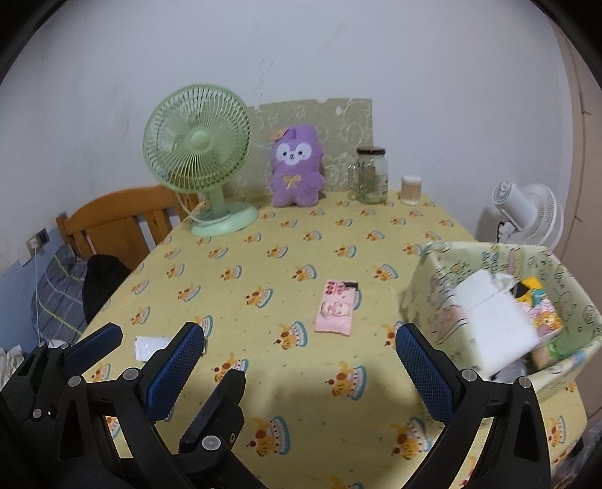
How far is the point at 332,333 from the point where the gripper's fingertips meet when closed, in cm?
12.9

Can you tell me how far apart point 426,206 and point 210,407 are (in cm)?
61.1

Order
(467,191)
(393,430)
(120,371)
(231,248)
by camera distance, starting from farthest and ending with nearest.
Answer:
(467,191), (231,248), (120,371), (393,430)

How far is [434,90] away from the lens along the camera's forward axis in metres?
0.457

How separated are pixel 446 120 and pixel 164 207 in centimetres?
95.2

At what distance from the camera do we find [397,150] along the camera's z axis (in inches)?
22.86

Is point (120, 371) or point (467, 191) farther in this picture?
point (467, 191)

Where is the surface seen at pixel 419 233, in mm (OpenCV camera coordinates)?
(234, -50, 409)

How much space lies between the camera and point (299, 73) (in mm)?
481

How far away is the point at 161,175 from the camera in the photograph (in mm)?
361

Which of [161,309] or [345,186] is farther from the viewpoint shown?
[345,186]

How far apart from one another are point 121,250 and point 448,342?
3.580 ft

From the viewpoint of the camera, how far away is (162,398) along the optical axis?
0.205 feet

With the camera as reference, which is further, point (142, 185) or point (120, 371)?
point (142, 185)

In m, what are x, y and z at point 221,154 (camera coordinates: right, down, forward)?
(-0.147, -0.200, 0.392)

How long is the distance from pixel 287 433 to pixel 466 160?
82.9 centimetres

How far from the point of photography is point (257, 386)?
0.644ft

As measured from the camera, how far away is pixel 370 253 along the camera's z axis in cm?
36.8

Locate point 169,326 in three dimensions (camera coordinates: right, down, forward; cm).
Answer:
(-17.6, 9.1, 27.0)

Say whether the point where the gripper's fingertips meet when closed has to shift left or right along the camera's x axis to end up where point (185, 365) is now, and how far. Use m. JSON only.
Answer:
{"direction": "left", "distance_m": 0.050}

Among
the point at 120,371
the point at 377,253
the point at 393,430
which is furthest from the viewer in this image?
the point at 377,253

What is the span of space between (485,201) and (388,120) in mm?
467

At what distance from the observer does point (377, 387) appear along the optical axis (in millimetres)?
182

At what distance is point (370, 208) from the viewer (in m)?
0.537

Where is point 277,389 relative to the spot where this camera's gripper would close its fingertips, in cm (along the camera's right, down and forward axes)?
(-2.1, 8.5, 6.3)

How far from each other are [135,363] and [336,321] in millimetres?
255

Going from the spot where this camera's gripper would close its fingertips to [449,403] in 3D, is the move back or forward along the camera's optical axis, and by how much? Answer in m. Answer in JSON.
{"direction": "back", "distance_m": 0.075}
